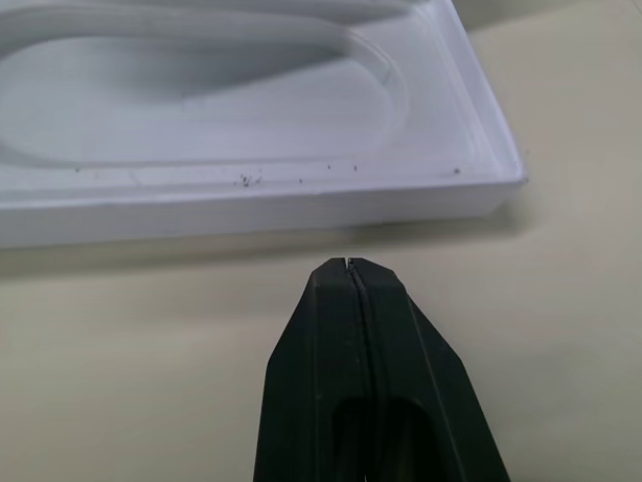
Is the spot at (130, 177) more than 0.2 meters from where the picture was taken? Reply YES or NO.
NO.
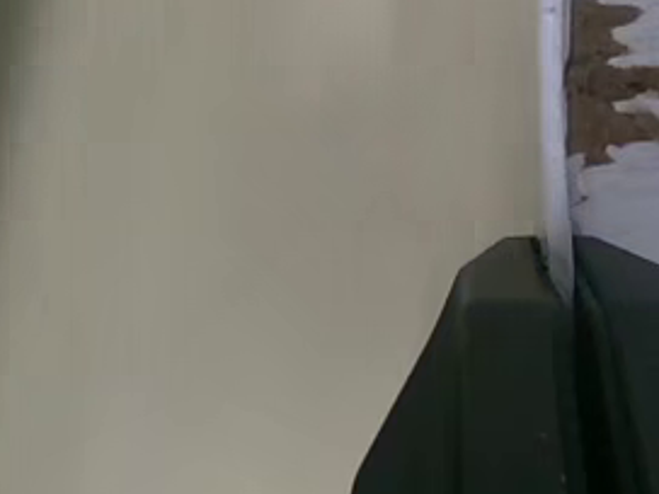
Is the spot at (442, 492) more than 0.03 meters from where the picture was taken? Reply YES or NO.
YES.
